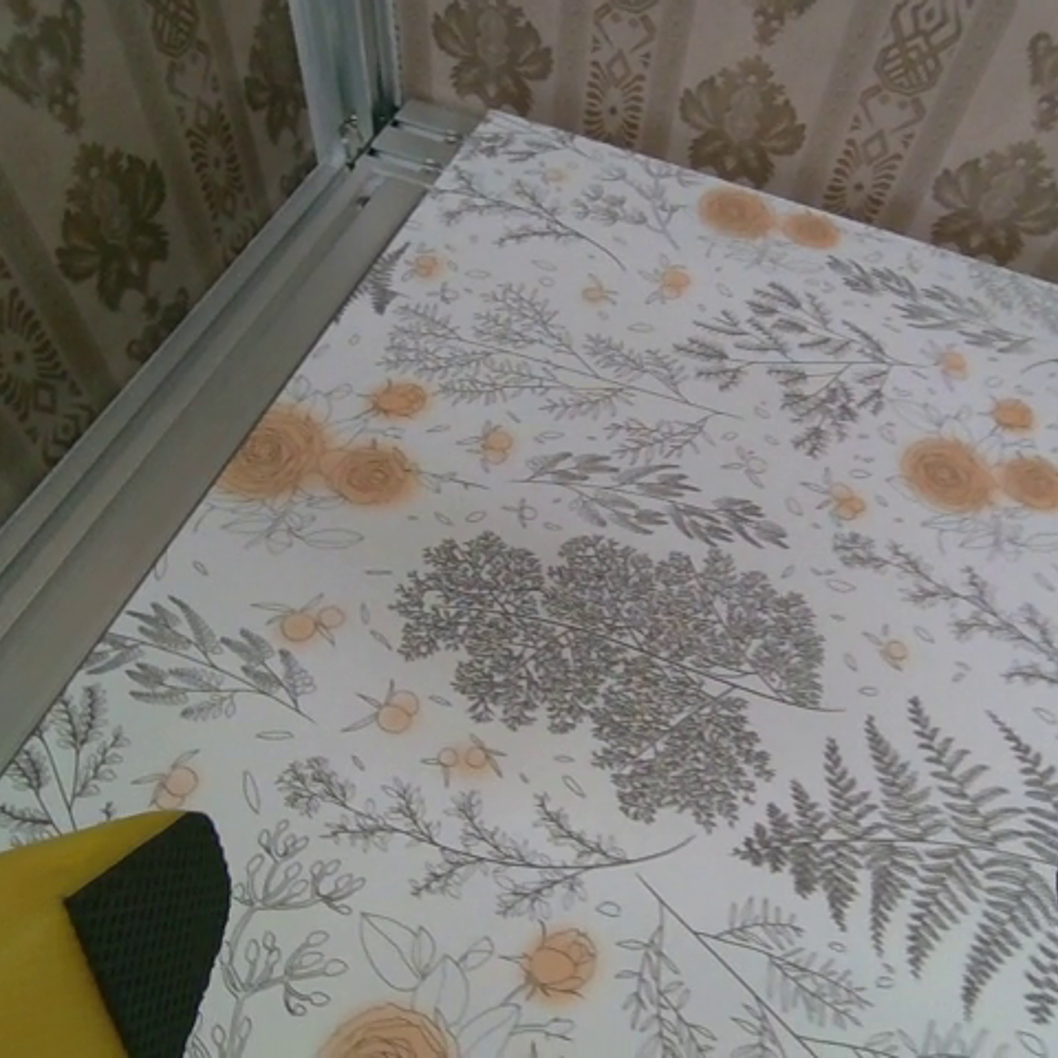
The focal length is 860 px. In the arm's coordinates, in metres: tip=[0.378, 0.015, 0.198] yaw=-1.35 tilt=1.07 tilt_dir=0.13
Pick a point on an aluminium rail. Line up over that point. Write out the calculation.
Aluminium rail: at (135, 463)
Spot straight below the gripper: (542, 1016)
Offset right in the image ≈ -0.165 m
Offset up in the image ≈ 0.186 m
Image right, in the arm's axes = (cos(yaw), sin(yaw)) = (cos(-1.35), sin(-1.35)) = (0.219, -0.976)
Image up, in the arm's axes = (-sin(yaw), cos(yaw)) = (0.976, 0.219)
Move = offset right × image right + offset up × image up = -0.165 × (0.219, -0.976) + 0.186 × (0.976, 0.219) = (0.145, 0.202) m
Goal = tip + move = (0.378, 0.015) + (0.145, 0.202) = (0.523, 0.217) m
Length of the move = √(0.145² + 0.202²) = 0.249 m
Lined up before the move (within 0.02 m)? 0.249 ≥ 0.02, so no
